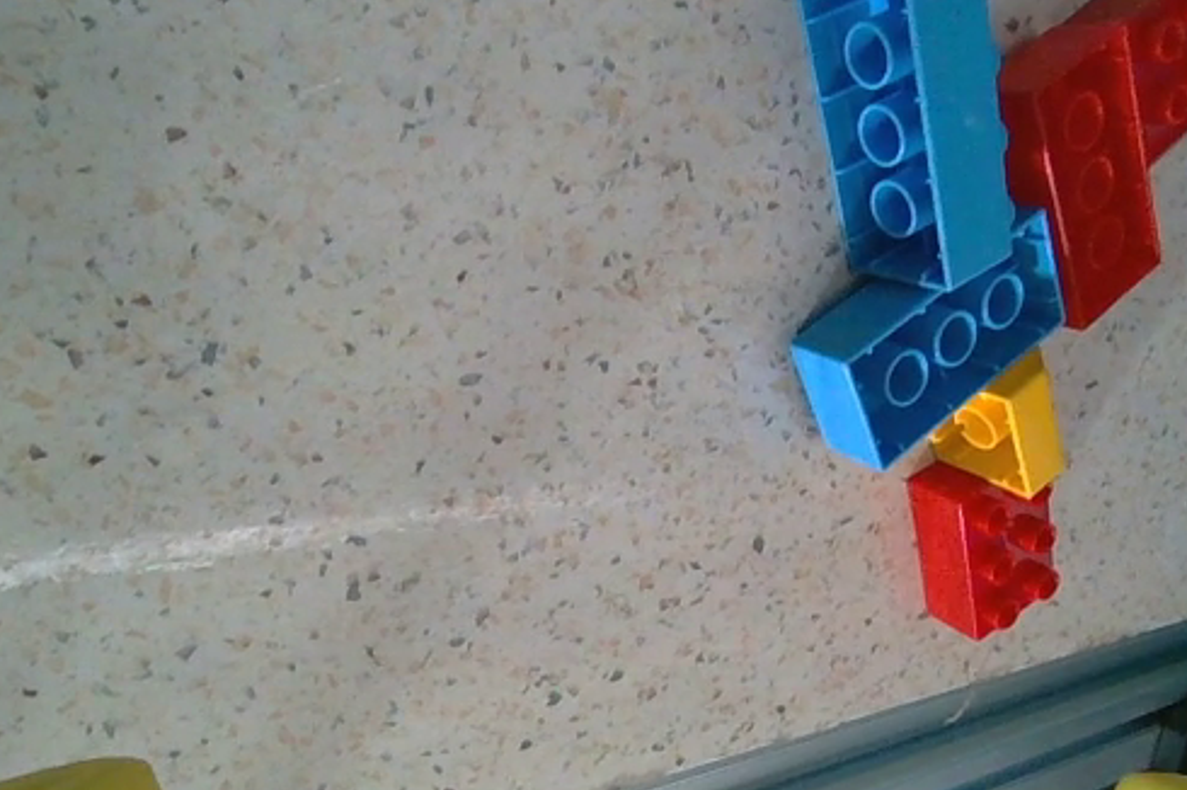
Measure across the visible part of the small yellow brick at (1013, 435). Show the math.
Real size: about 2.9 cm
Opposite edges: (979, 392), (1050, 482)
Size in pixels = sqrt((1050 - 979)^2 + (482 - 392)^2) = 115 px
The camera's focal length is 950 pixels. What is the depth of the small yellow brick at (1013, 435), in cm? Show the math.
Distance from the camera = focal length * real size / size in pixels = 950 * 2.9 / 115 = 24.0 cm
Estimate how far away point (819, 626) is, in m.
0.26
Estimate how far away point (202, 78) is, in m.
0.15
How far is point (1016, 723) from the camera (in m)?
0.33
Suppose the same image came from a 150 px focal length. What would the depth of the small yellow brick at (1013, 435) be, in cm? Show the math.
Distance from the camera = focal length * real size / size in pixels = 150 * 2.9 / 115 = 3.8 cm
